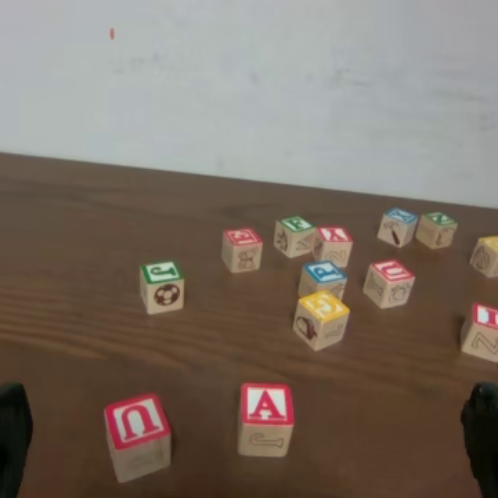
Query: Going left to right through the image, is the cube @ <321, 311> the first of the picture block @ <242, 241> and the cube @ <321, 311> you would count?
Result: no
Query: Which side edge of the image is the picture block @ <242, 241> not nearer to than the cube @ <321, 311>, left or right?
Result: right
